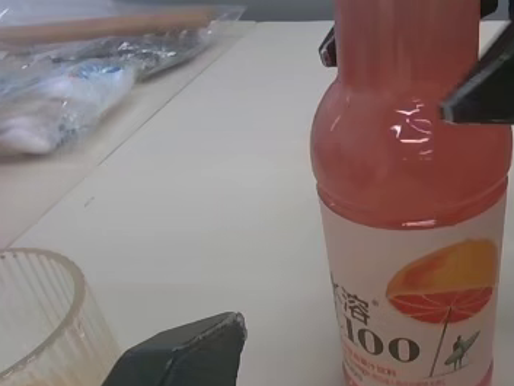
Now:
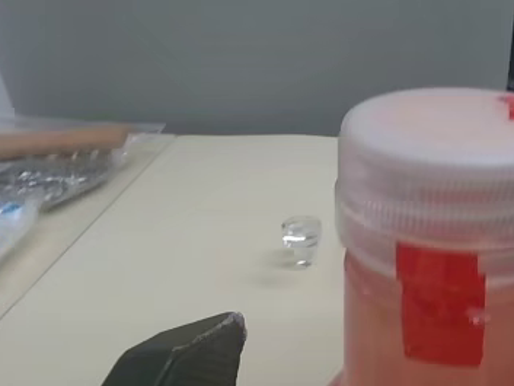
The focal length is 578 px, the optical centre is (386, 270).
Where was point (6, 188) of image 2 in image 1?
[109, 59]
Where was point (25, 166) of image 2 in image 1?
[124, 39]
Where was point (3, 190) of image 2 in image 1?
[106, 59]
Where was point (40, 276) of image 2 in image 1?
[137, 128]
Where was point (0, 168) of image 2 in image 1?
[104, 39]
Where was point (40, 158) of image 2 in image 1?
[137, 36]
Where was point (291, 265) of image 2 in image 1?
hidden
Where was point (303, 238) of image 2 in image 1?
hidden
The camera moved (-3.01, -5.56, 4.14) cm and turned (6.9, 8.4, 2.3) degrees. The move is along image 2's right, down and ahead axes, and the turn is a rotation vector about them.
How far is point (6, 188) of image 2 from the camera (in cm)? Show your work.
In image 1: (109, 59)
Lens distortion: too large to triangulate
Depth by eye ~ 45.0 cm
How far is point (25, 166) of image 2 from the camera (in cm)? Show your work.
In image 1: (124, 39)
Lens distortion: too large to triangulate
Depth by eye ~ 49.0 cm
